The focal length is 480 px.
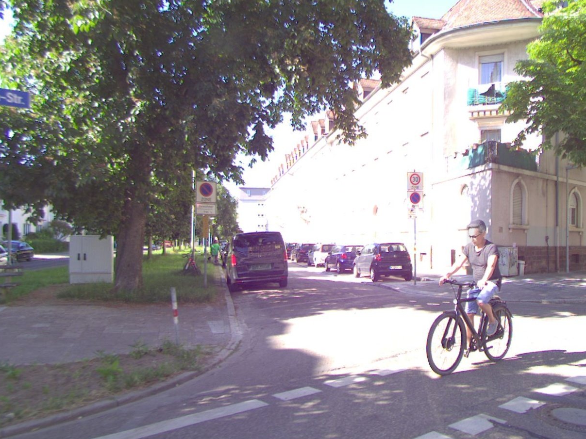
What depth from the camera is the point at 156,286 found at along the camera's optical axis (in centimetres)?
1202

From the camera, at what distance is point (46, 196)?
11115 millimetres

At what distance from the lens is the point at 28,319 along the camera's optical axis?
9.01 meters

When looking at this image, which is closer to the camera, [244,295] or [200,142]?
[200,142]

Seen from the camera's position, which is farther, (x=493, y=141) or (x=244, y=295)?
(x=493, y=141)

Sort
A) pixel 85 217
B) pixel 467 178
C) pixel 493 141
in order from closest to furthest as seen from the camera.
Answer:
pixel 85 217, pixel 493 141, pixel 467 178

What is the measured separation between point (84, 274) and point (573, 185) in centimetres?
2046

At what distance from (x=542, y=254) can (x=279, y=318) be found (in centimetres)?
1458

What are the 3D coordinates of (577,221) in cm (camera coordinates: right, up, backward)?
(1372, -8, -2220)

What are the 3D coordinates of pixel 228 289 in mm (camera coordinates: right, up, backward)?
(-1933, -2063, -14759)

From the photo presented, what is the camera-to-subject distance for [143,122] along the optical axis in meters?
11.5

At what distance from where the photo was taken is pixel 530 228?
19.0 metres

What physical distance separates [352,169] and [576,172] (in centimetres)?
1747

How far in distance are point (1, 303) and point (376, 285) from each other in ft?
34.2

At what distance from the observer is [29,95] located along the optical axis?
474cm

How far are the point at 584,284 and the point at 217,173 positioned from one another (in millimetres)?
12330

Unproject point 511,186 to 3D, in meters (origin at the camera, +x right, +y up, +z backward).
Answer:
(8.53, 1.22, -18.19)

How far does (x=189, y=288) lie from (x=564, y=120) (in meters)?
11.5

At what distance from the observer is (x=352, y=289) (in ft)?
48.4

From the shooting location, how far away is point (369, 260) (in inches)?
751

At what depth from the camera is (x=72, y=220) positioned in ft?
38.3

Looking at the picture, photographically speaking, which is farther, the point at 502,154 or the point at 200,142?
the point at 502,154

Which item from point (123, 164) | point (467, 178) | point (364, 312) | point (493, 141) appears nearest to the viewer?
point (364, 312)
